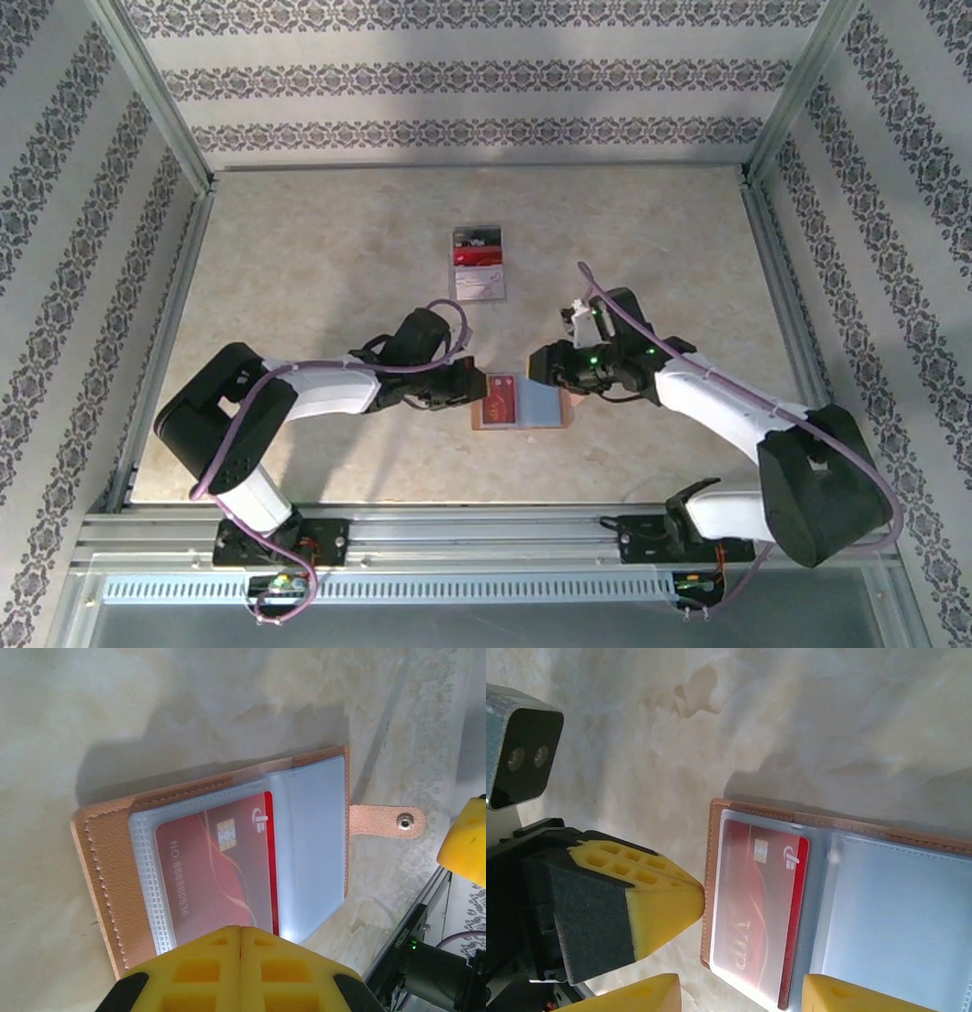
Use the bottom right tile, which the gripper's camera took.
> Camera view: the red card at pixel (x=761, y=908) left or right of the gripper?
right
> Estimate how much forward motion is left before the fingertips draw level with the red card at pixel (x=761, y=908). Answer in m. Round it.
0.08
